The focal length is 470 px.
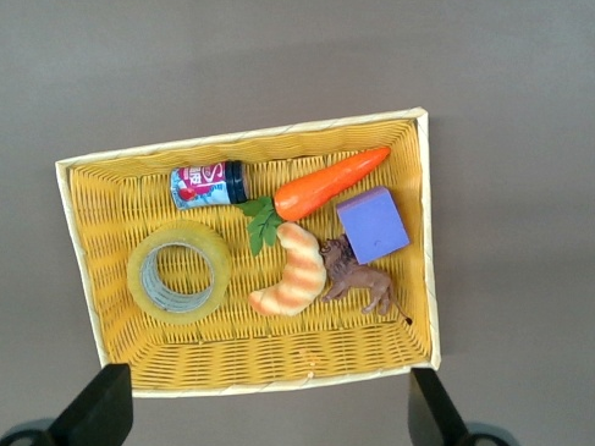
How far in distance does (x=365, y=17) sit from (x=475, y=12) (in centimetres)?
12.1

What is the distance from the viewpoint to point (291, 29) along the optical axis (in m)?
0.517

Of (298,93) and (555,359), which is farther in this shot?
(555,359)

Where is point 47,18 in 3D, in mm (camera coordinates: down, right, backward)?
(-228, -280, -521)

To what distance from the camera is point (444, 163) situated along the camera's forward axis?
54.5 centimetres

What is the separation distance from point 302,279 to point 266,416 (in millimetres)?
210

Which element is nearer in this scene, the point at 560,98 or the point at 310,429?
the point at 560,98

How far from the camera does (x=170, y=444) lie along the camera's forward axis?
0.639 metres

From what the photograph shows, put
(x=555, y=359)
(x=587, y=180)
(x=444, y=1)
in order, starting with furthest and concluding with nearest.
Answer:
(x=555, y=359) → (x=587, y=180) → (x=444, y=1)

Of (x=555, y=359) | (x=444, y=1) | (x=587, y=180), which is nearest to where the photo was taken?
(x=444, y=1)

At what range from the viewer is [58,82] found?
53.7cm

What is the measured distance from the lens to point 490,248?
566 mm

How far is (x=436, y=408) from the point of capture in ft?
0.403

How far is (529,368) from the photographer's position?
1.964 ft

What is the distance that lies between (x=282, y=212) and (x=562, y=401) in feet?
1.446

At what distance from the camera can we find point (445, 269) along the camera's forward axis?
573 mm

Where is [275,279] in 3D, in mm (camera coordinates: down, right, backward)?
(68, -27, -582)

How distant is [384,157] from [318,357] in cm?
24.7

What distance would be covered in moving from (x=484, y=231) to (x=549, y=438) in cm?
29.8

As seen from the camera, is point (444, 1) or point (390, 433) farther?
point (390, 433)

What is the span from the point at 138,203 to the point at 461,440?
51.1 centimetres

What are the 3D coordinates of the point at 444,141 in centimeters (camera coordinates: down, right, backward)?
(-9.5, 16.9, -53.9)

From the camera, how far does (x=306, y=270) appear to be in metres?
0.542
